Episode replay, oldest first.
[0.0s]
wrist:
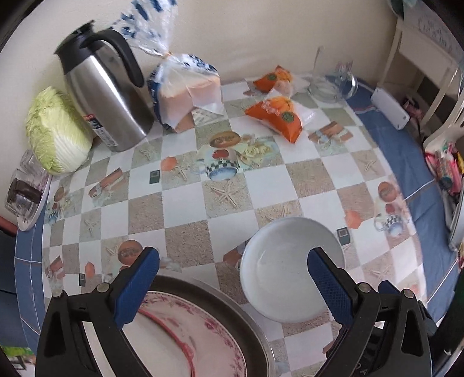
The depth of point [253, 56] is 35 centimeters.
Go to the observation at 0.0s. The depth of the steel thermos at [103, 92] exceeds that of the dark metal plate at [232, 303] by 8 centimeters.
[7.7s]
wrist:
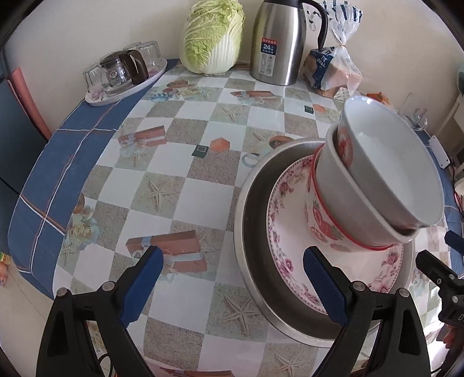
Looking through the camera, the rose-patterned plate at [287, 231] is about 18 centimeters away.
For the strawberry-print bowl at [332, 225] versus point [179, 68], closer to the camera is the strawberry-print bowl at [332, 225].
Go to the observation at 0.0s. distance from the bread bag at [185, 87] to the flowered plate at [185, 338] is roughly 34 centimeters
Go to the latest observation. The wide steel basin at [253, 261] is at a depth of 14 centimeters.
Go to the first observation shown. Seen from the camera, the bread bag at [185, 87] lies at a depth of 24 centimeters.
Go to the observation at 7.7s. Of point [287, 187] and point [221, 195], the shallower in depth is point [287, 187].
